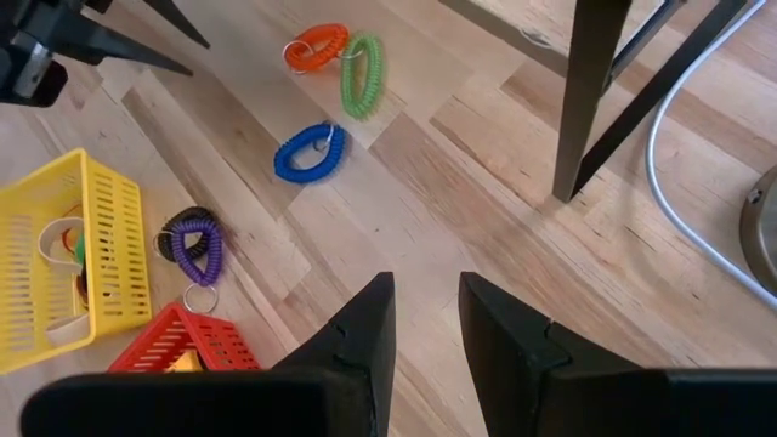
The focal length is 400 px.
- The purple coil at column 200, row 225 would end up on which side, left or right, if the picture were turned through 180°?
[A] right
[B] left
- [A] right
- Would a gripper entering from the right border of the photo reach the purple coil at column 200, row 225 sooner than one entering from the left border?
[A] yes
[B] no
- [B] no
- If a banner gradually covered the image from the top down, which of the orange coil at column 328, row 34 or the green coil at column 359, row 102 would be hidden first?
[A] the orange coil
[B] the green coil
- [A] the orange coil
- If objects were handed over in order from the top of the image to the bottom, which of the orange coil at column 328, row 34 or the green coil at column 359, row 102 would be handed over first?
[A] the green coil
[B] the orange coil
- [B] the orange coil
